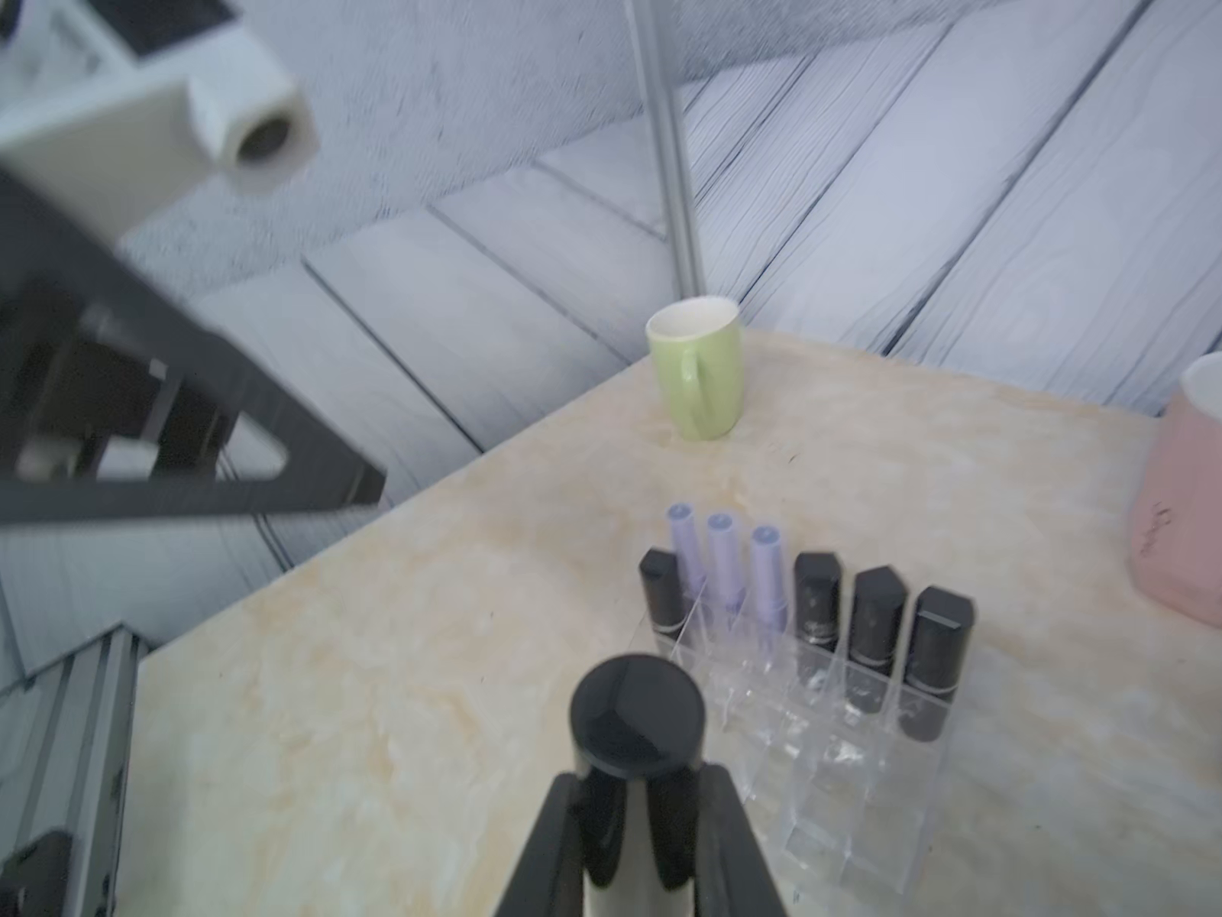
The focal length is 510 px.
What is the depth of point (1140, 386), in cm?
38.4
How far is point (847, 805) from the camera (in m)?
0.233
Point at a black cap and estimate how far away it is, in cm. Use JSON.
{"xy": [880, 594], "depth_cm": 20.5}
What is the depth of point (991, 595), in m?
0.289
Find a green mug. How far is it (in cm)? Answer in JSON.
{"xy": [692, 374], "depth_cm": 42.2}
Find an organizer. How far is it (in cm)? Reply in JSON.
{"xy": [835, 775], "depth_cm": 24.3}
